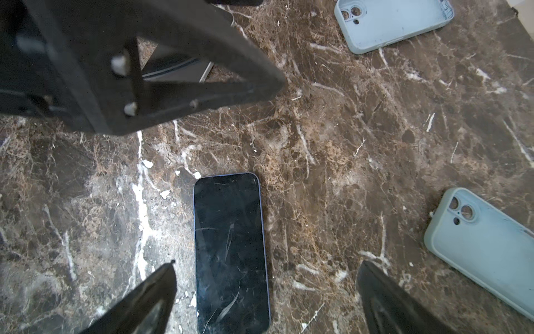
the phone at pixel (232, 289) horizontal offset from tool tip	left by 3 cm
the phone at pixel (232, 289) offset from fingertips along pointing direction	5 cm
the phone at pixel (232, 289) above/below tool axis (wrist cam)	down by 10 cm
